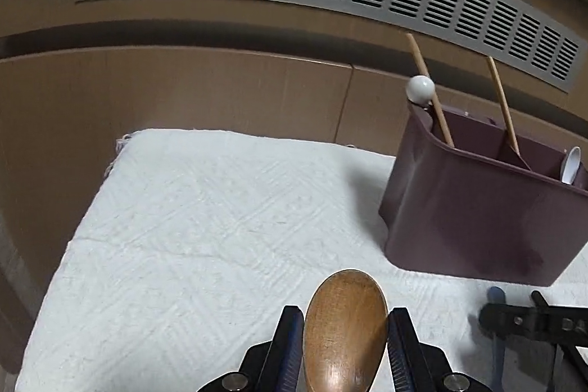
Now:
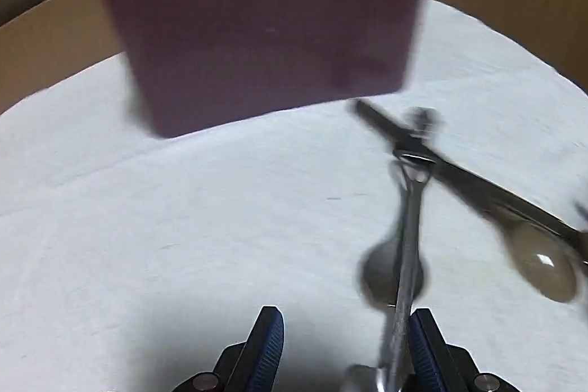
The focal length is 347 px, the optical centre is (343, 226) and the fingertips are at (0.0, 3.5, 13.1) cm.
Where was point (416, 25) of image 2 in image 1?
[582, 247]
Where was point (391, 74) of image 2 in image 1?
[549, 274]
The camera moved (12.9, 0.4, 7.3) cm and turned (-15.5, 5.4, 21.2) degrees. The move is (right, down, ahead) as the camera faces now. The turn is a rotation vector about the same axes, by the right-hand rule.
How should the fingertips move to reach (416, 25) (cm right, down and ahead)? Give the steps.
In image 1: (582, 247)
Lens distortion: too large to triangulate
Depth ≈ 19.1 cm
Right of the camera ≈ 4.7 cm
Down from the camera ≈ -12.8 cm
From the fingertips = (right, down, depth) - fingertips = (4.7, -12.8, 19.1) - (0.0, 3.5, 13.1) = (4.7, -16.3, 6.0) cm
Between the fingers? no
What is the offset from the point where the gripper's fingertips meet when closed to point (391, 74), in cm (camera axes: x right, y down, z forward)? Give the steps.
In image 1: (549, 274)
Lens distortion: too large to triangulate
Depth ≈ 21.5 cm
Right of the camera ≈ 3.2 cm
Down from the camera ≈ -10.2 cm
From the fingertips = (right, down, depth) - fingertips = (3.2, -10.2, 21.5) - (0.0, 3.5, 13.1) = (3.2, -13.7, 8.4) cm
Between the fingers? no
